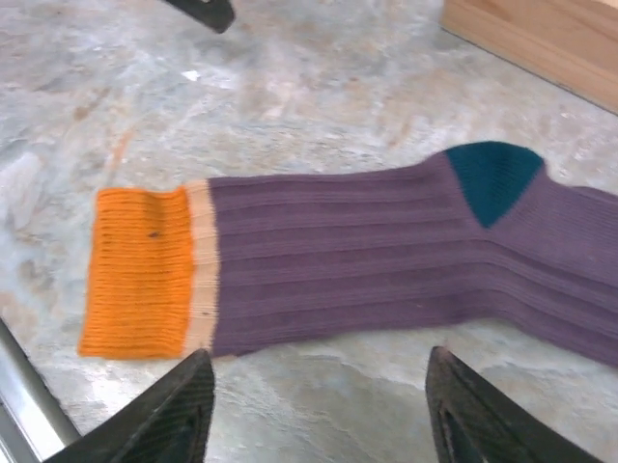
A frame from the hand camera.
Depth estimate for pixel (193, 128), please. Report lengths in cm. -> Estimated at 22.6 cm.
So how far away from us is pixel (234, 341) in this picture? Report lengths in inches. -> 6.4 in or so.
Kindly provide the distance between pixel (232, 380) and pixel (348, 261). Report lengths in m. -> roughly 0.072 m
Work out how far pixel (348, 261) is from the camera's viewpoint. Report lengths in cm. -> It's about 17.1 cm away.
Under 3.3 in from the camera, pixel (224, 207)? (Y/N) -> N
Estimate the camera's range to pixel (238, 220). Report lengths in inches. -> I'd say 7.2 in.
